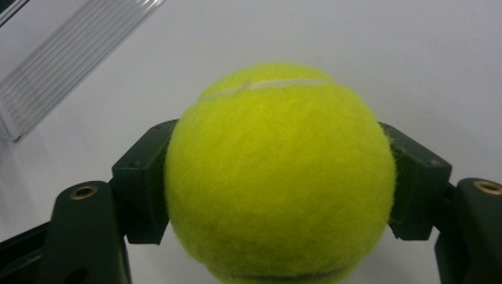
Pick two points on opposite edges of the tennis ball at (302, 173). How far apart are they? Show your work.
Real size ≈ 6.6 cm
Edge pixels: (166, 173), (394, 173)
Size in the image = 394 - 166 = 228 px
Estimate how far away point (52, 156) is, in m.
0.230
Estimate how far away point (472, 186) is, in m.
0.069
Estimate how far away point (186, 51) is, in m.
0.227
